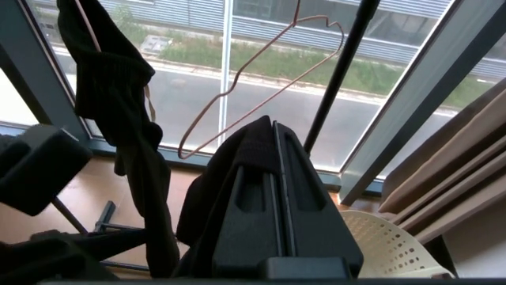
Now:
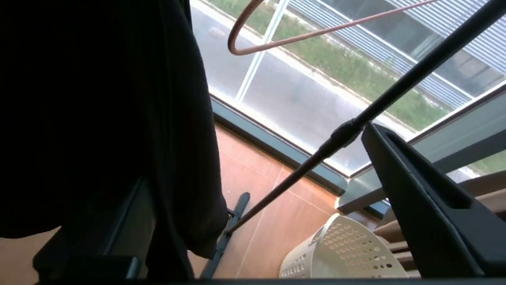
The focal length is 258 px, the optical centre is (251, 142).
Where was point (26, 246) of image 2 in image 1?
out of view
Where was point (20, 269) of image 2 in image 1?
out of view
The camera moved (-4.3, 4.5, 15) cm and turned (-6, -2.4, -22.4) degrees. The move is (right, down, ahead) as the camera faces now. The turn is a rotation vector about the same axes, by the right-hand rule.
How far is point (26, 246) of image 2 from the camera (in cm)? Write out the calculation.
In image 1: out of view, so can't triangulate
Depth ≈ 80.6 cm
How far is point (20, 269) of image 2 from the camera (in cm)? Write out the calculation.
In image 1: out of view, so can't triangulate
Depth ≈ 77.4 cm
